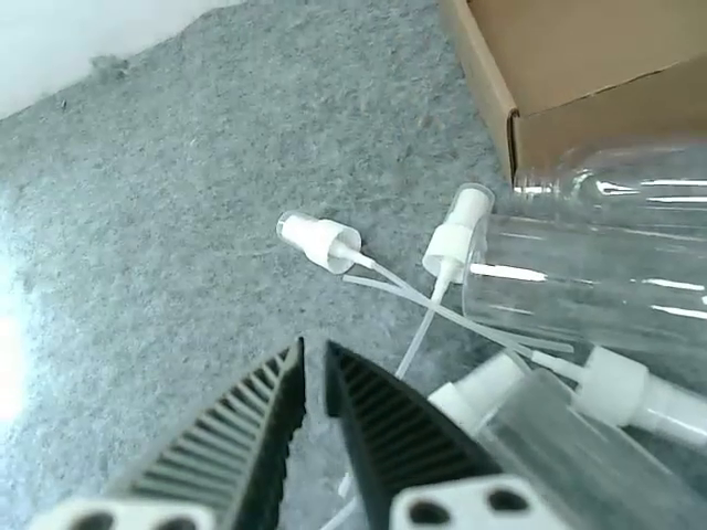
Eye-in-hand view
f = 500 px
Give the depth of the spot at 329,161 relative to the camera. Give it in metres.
The spot at 329,161 lies at roughly 0.28 metres from the camera.
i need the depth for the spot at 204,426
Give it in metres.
The z-distance from the camera to the spot at 204,426 is 0.09 metres.
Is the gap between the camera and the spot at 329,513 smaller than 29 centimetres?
Yes
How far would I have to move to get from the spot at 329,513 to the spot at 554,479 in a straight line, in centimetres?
The spot at 554,479 lies at a distance from the spot at 329,513 of about 8 centimetres.
